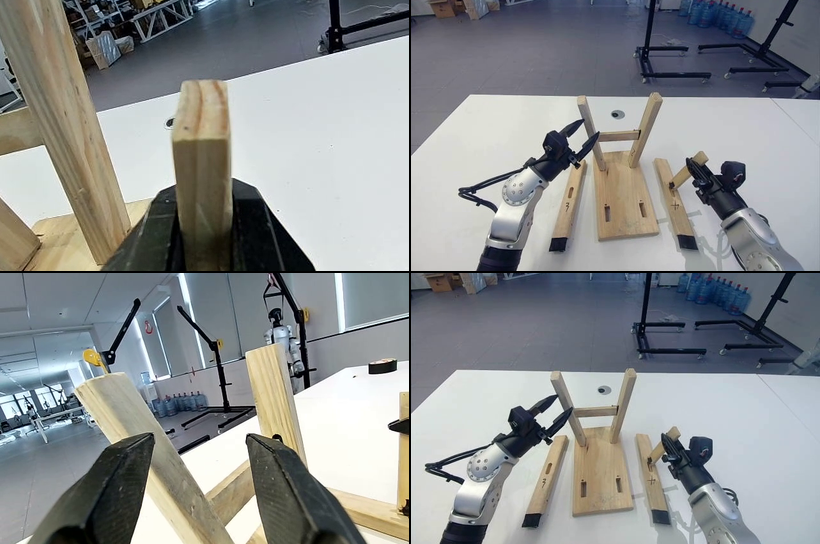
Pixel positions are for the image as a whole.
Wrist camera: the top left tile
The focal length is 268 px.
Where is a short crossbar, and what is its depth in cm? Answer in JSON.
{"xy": [203, 136], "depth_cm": 5.7}
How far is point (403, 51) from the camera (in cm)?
34.8
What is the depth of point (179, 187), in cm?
6.2
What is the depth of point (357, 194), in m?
0.207
